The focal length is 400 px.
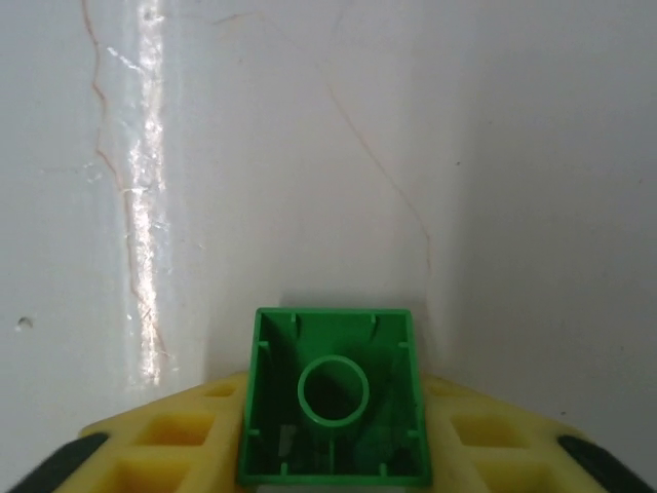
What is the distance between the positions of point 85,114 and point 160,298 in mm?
44

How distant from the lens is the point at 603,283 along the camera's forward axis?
0.093 m

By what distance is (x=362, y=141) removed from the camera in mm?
89

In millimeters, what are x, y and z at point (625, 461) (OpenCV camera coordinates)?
(74, 53, 99)

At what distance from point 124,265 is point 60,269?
1.5 cm

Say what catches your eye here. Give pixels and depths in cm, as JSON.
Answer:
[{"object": "green lego", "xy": [334, 394], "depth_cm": 8.4}]

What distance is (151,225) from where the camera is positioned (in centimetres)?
9.0

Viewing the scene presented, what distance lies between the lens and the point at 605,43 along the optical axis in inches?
3.42

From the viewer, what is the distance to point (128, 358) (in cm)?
9.4

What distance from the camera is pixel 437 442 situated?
63 millimetres

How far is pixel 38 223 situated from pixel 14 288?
0.054 feet

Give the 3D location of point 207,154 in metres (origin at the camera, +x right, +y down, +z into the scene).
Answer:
(-0.026, -0.020, 0.089)

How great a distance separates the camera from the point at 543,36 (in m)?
0.086

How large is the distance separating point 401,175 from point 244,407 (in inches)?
2.26

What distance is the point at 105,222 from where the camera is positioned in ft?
0.296
